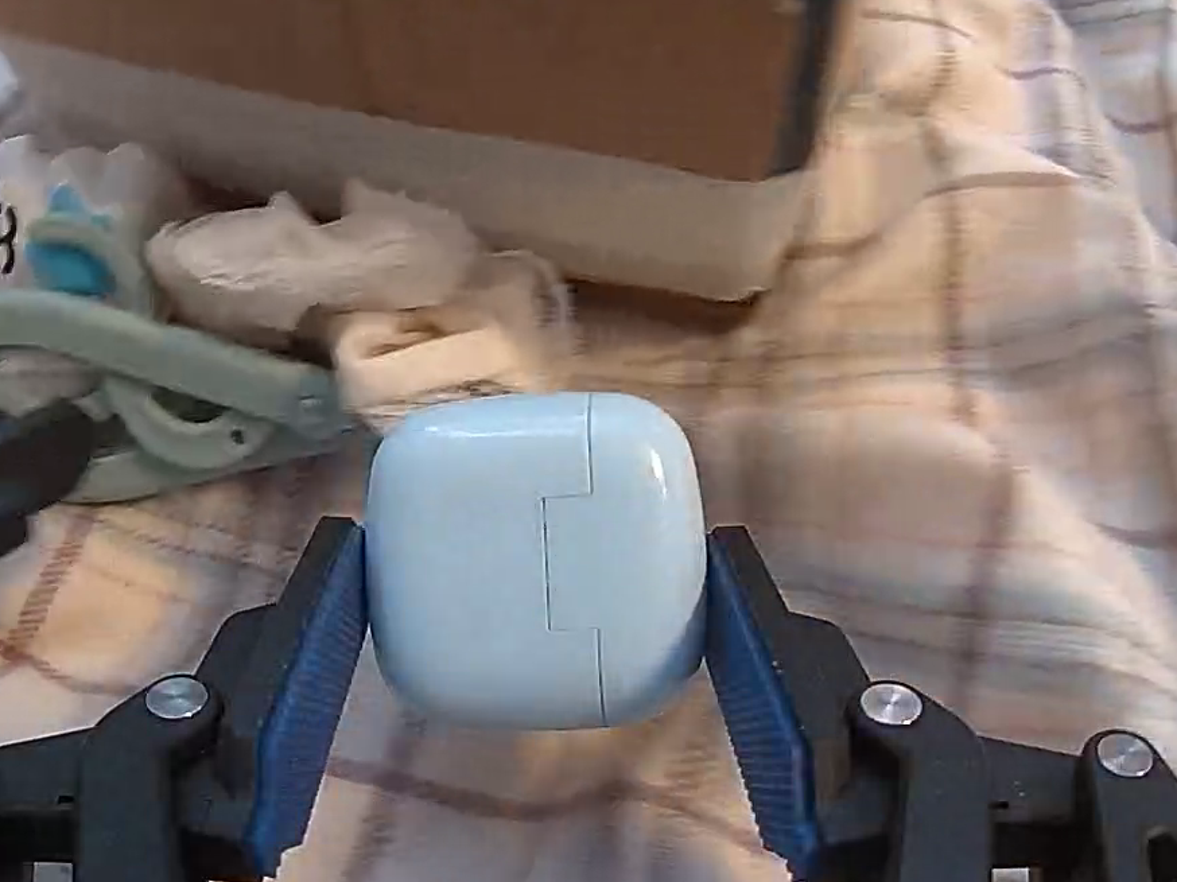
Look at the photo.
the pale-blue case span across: 1.9 in
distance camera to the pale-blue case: 4.2 in
